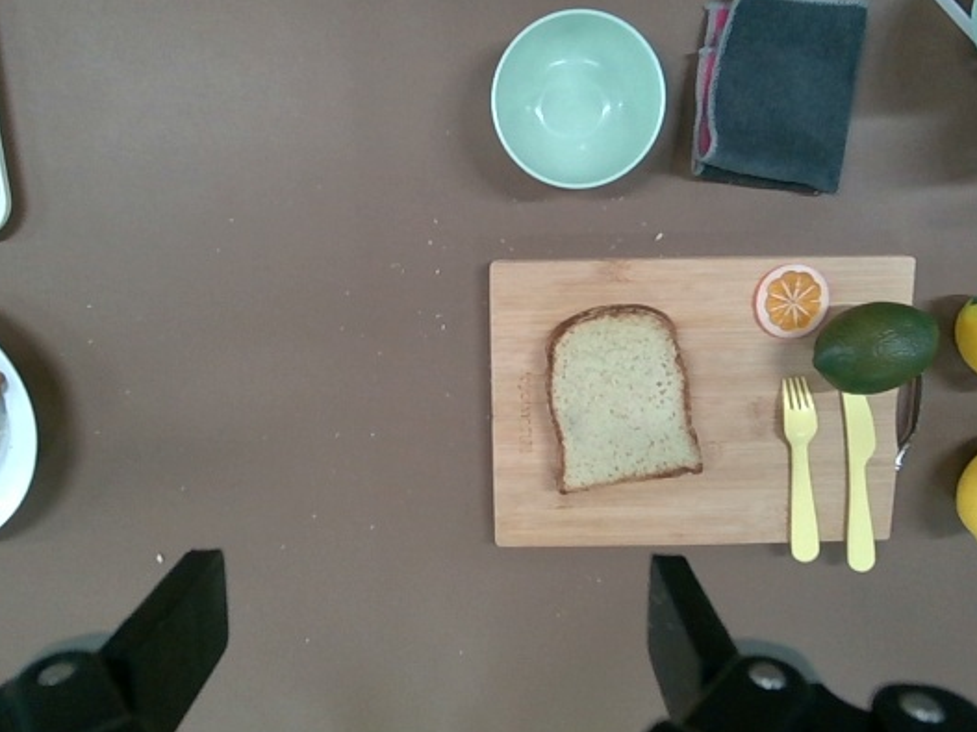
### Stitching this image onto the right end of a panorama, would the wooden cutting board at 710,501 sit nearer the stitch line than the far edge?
no

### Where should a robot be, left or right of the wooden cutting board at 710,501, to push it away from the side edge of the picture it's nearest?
right

